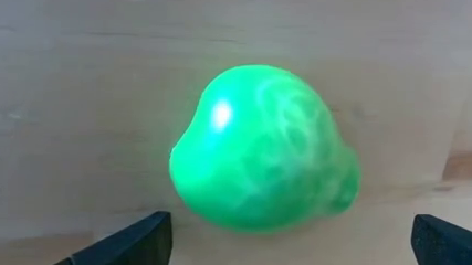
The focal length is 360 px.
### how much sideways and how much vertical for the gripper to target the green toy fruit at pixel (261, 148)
left by 0.9 cm and up by 3.2 cm

